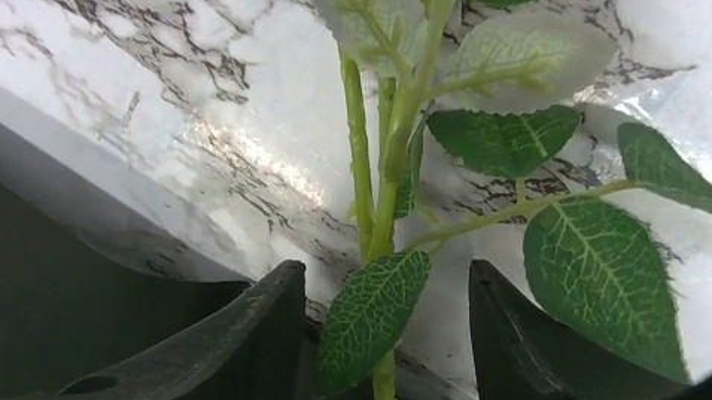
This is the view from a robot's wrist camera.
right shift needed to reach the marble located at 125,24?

no

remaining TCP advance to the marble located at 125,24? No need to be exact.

about 5 centimetres

